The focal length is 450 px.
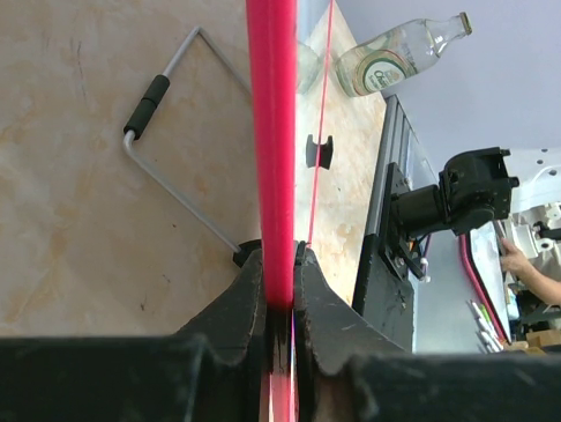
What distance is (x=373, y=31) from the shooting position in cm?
77.2

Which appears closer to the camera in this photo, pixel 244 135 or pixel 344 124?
pixel 244 135

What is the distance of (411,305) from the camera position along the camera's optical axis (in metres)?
0.575

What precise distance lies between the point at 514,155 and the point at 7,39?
1.691 ft

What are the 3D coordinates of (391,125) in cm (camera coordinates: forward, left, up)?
(75.5, -18.7, 14.4)

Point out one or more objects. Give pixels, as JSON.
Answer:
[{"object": "wire handle", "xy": [147, 106]}, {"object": "glass bottle", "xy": [399, 49]}]

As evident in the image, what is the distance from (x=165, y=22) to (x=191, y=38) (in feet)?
0.077

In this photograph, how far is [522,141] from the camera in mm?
830

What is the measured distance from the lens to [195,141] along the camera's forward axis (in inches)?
12.42

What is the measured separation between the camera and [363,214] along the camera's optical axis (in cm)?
54.2

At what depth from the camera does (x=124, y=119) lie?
26.6 cm

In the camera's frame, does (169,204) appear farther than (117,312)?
Yes

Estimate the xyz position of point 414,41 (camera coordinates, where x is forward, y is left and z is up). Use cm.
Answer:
(55.5, -16.7, 21.1)

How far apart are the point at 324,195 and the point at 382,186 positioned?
0.575ft

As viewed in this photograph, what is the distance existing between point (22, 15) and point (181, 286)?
168mm

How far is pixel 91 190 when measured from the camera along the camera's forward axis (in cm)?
23.5

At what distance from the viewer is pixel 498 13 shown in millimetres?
706

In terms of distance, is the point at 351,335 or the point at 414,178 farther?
the point at 414,178
